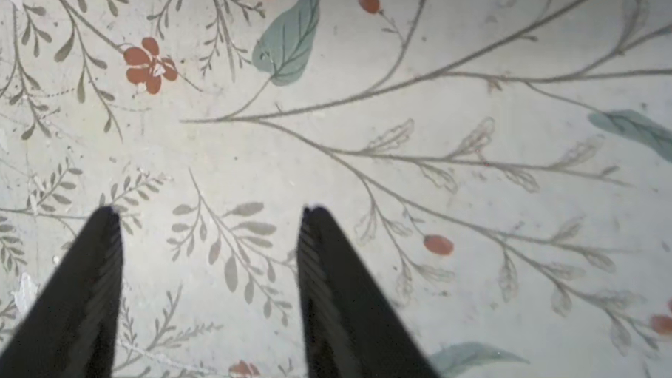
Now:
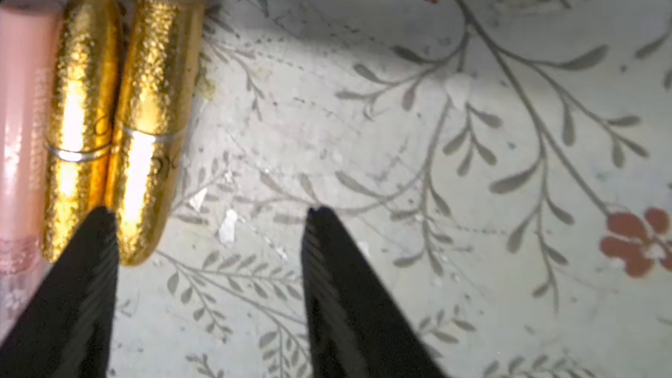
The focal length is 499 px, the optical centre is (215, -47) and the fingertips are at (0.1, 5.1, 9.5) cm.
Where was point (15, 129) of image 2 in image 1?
out of view
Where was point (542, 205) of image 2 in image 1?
[86, 60]
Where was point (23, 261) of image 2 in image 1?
out of view
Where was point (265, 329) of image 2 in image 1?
out of view
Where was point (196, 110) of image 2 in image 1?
out of view
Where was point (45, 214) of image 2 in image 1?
out of view
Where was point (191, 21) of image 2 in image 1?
out of view
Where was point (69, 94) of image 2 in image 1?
out of view
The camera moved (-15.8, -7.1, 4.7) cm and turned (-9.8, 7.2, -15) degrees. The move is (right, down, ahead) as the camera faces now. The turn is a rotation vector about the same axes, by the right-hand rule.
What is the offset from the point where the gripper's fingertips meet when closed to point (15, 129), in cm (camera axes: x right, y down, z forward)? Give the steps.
Same point in image 1: out of view, so can't triangulate
Estimated depth: about 13.8 cm
Right of the camera: about -5.6 cm
Down from the camera: about 4.5 cm
Offset = (right, down, depth) - fingertips = (-5.6, 4.5, 13.8) - (0.1, 5.1, 9.5) = (-5.7, -0.6, 4.3) cm
If I closed now, would that point be between the fingertips? no
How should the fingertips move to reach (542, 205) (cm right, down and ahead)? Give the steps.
Same point in image 1: (86, 60)
Lens distortion: small
Without the rotation = (86, 60) rotated by (9.8, -7.2, 15) degrees = (7, -69)
Shift in x = 7 - 542 = -535 px
Pixels from centre = 7 - 215 = -208 px
Depth = (focal length * move right - pixels from centre * move ahead) / shift = (499 * (-15.8) - (-208) * 4.7) / (-535) = (-7884.2 - (-977.6)) / (-535) = -6906.6 / (-535) = 12.9 cm
Right of the camera: about 8.5 cm
Down from the camera: about 6.1 cm
Offset = (right, down, depth) - fingertips = (8.5, 6.1, 12.9) - (0.1, 5.1, 9.5) = (8.4, 1.0, 3.4) cm
If I closed now, would that point be between the fingertips? no
